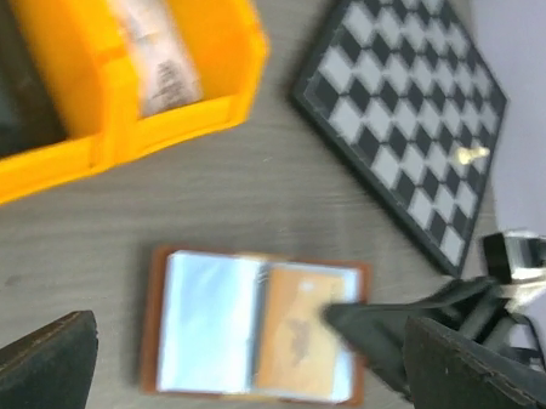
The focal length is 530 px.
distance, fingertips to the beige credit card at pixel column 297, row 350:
22.1 centimeters
